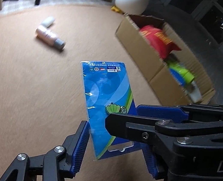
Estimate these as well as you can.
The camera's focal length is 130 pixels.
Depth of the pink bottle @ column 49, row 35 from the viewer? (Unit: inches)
It's about 8.5 inches away.
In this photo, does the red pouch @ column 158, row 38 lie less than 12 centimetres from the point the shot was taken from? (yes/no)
no
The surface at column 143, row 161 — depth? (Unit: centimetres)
It's about 18.9 centimetres away.
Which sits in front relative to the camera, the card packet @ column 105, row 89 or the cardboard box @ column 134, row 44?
That's the card packet.
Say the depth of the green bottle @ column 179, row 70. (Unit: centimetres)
27.5 centimetres.
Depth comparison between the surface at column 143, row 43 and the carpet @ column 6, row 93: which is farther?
The surface at column 143, row 43 lies farther out.
